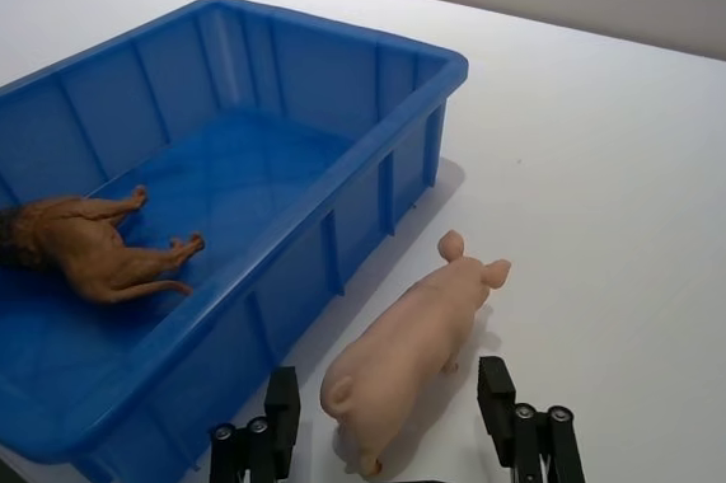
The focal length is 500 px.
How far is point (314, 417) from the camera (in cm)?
19.7
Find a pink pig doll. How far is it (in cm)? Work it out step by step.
Position in the image: (410, 337)
Endpoints: (373, 321), (440, 372)
Size in pixels = sqrt((440 - 373)^2 + (372 - 321)^2) = 84 px
True size: about 3.1 cm
Depth = focal length * true size / size in pixels = 500 * 3.1 / 84 = 18.5 cm
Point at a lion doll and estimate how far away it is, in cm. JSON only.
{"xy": [85, 245], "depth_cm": 21.3}
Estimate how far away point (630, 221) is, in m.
0.279
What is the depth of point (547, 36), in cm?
44.2
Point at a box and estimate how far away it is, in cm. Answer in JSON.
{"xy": [338, 245], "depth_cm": 21.7}
